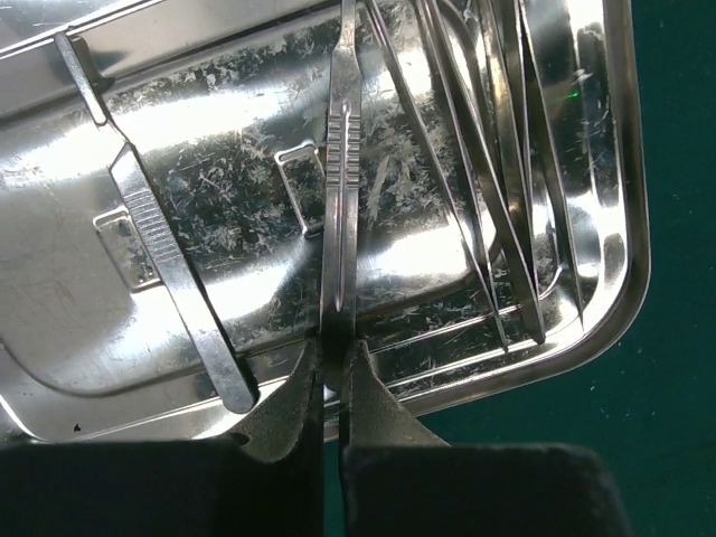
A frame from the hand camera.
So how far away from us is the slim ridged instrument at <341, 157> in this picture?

126 mm

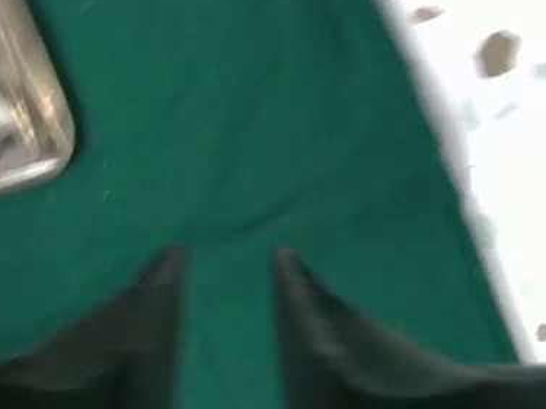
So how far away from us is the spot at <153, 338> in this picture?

87 mm

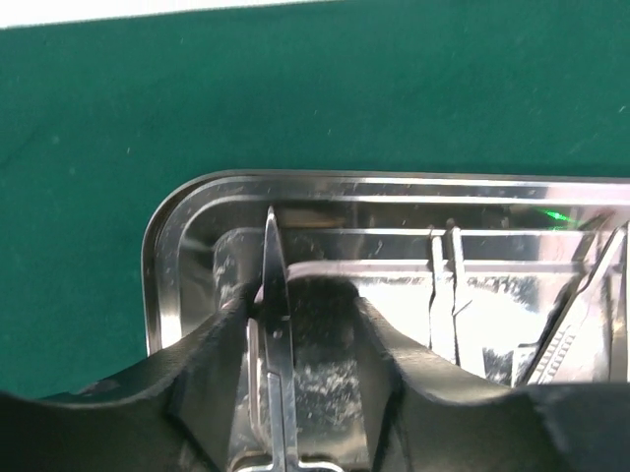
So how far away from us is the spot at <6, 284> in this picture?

146 mm

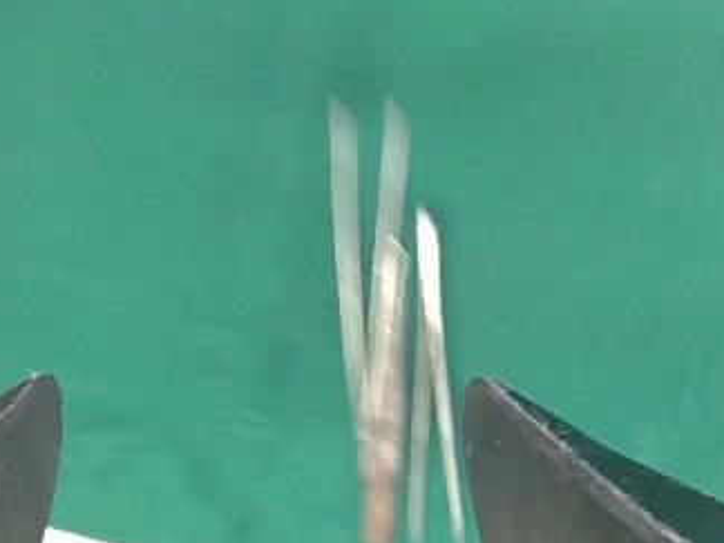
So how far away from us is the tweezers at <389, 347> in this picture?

314 mm

